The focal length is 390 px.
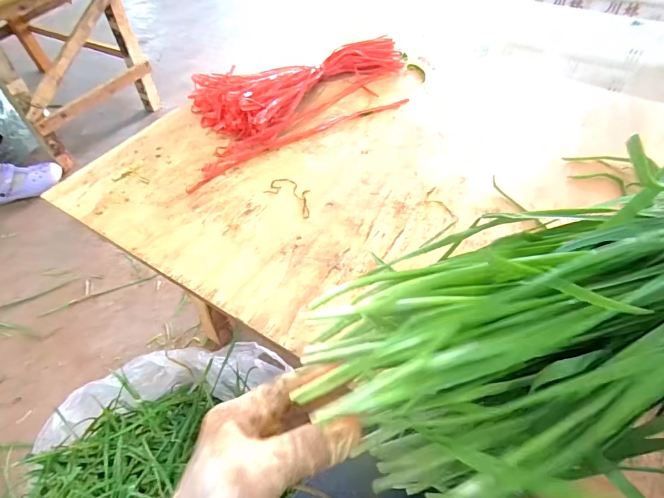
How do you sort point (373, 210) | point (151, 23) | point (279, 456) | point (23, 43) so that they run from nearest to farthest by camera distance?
point (279, 456)
point (373, 210)
point (23, 43)
point (151, 23)

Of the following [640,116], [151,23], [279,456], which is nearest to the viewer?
[279,456]

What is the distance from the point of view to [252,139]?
52.3cm

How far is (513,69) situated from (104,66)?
185.2cm

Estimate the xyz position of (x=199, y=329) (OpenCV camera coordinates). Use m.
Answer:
(-0.309, 0.189, 0.899)

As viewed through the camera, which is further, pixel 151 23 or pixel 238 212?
pixel 151 23

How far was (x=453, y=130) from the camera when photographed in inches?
21.52

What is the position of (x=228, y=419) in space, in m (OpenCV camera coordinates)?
(-0.053, 0.087, 0.198)

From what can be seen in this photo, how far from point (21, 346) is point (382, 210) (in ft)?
3.007

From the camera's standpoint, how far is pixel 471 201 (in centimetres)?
45.7

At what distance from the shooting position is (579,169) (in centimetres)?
48.9

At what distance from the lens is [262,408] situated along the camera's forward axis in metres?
0.206

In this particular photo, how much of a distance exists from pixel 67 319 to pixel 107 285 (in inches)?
4.48

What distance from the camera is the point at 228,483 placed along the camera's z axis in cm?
16.9

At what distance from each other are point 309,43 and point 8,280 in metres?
1.480

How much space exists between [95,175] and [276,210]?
245mm

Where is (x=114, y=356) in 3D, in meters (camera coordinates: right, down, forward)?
(-0.492, 0.243, 0.871)

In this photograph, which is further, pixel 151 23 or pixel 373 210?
pixel 151 23

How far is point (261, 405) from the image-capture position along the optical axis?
0.207 m

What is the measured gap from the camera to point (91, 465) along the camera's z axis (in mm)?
610

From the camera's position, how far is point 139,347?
895mm

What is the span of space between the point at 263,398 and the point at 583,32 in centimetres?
119.9
